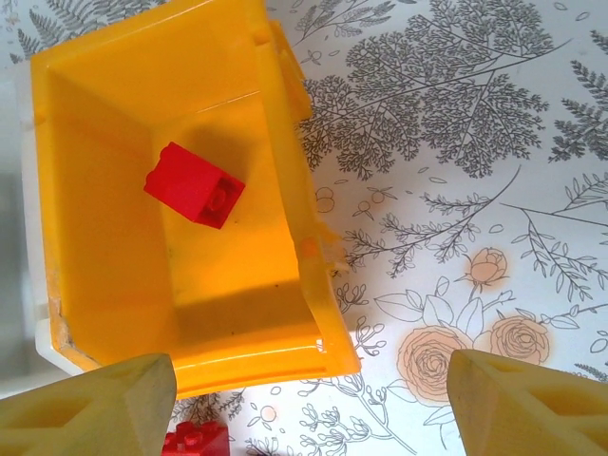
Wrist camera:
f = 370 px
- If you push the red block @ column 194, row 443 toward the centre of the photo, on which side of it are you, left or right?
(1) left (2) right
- (1)
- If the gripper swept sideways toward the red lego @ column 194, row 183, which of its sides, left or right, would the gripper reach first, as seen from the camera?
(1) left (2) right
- (2)
